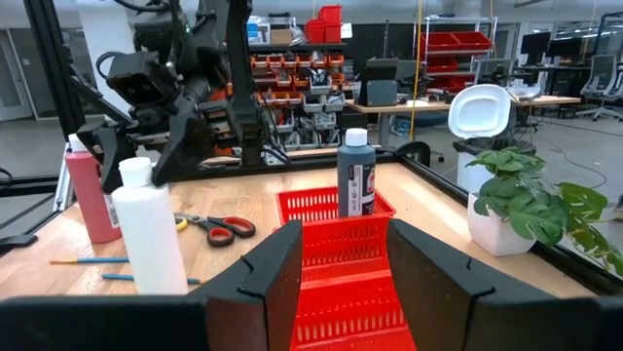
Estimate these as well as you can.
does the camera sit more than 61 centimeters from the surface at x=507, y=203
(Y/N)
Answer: N.
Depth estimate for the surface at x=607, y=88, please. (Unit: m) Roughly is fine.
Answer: 4.43 meters.
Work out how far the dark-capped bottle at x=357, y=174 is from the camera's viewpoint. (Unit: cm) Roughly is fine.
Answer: 38 centimeters.
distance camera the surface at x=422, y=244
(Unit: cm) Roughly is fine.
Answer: 8 centimeters.
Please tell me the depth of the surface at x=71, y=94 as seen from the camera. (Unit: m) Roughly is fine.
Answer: 0.62 meters.
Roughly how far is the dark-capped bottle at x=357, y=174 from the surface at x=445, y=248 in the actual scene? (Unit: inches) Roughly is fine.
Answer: 12 inches.
